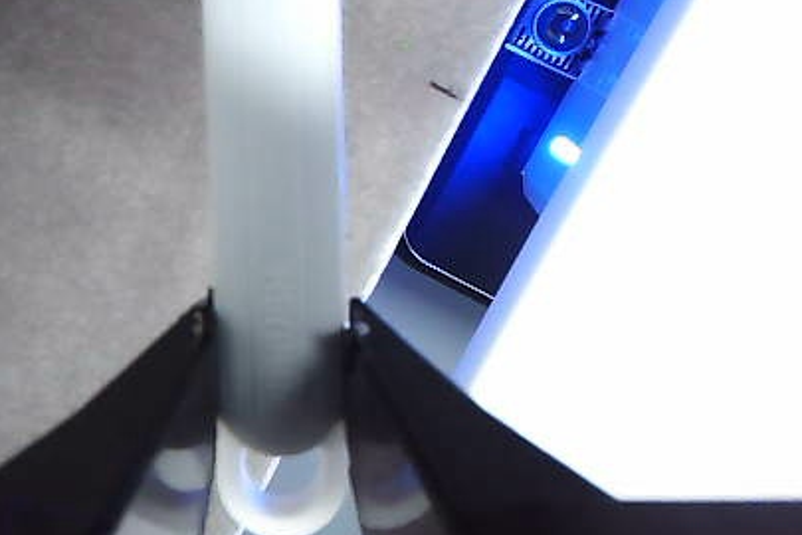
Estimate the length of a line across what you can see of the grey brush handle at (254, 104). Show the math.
True size ≈ 1.7 cm
Edge pixels: (206, 106), (343, 103)
Size in the image = √((343 - 206)² + (106 - 103)²) = 137 px
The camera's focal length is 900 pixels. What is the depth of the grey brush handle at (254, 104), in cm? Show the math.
Depth = focal length · true size / size in the image = 900 · 1.7 / 137 = 11.2 cm
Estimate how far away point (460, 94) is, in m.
0.251
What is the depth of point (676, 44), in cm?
24.7
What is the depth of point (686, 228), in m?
0.252
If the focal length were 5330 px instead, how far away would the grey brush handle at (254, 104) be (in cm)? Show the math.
Depth = focal length · true size / size in the image = 5330 · 1.7 / 137 = 66.1 cm
